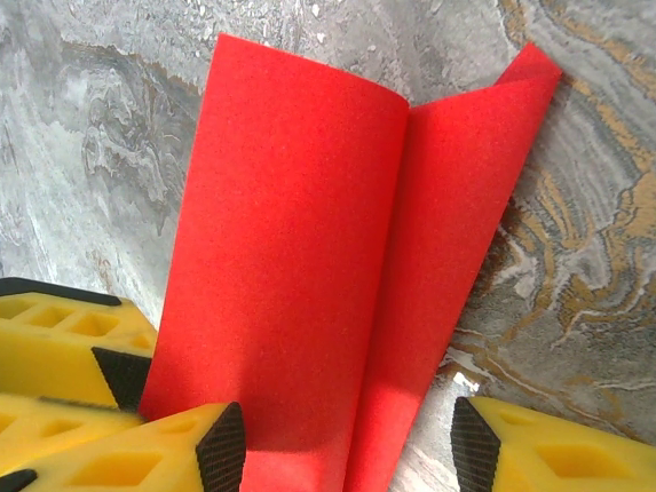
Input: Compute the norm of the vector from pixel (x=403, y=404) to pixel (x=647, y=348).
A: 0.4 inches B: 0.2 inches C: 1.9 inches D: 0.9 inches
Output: C
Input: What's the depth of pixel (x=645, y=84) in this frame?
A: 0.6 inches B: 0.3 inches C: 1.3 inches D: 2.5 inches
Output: D
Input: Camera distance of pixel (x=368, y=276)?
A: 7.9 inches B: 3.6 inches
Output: B
